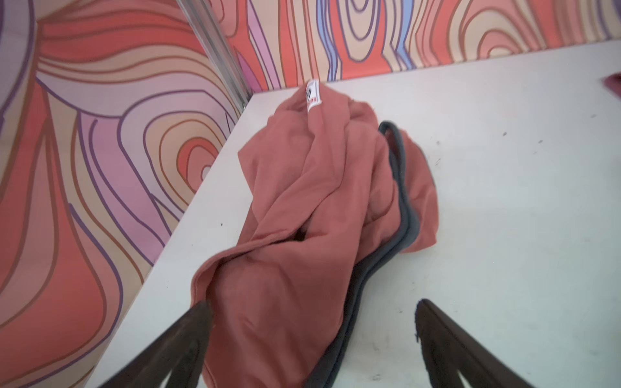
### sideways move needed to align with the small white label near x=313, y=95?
0.4 cm right

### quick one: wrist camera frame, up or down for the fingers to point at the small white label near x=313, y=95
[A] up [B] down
A

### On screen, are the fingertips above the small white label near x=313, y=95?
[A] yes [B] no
B

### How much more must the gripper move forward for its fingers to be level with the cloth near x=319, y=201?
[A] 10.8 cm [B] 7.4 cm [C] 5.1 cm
A

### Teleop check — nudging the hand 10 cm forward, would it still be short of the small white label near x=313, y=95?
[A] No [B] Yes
B

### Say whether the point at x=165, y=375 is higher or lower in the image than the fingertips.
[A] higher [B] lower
B

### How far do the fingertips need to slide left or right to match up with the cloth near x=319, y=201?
0.9 cm right

